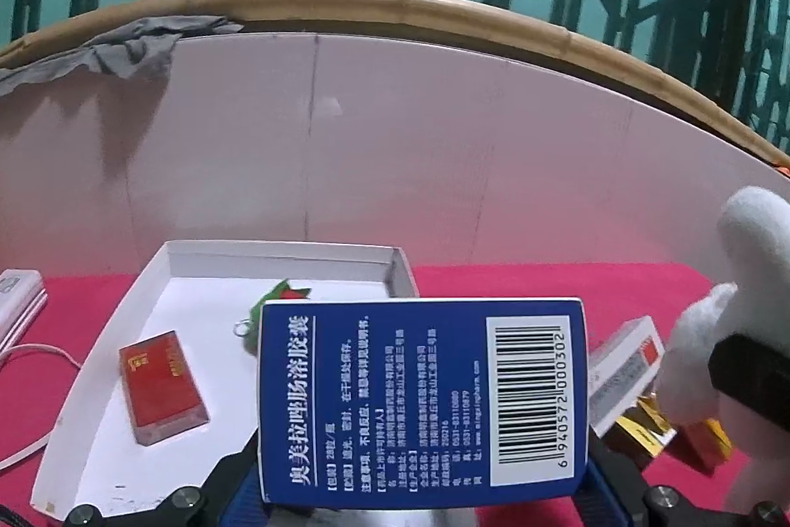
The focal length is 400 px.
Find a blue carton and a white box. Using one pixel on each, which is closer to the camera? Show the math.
Blue carton: at (389, 404), depth ~ 8.8 cm
White box: at (197, 289), depth ~ 36.5 cm
Comparison: 8.8 < 36.5
Answer: blue carton
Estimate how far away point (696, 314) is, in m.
0.132
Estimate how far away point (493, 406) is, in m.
0.088
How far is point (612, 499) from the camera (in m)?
0.073
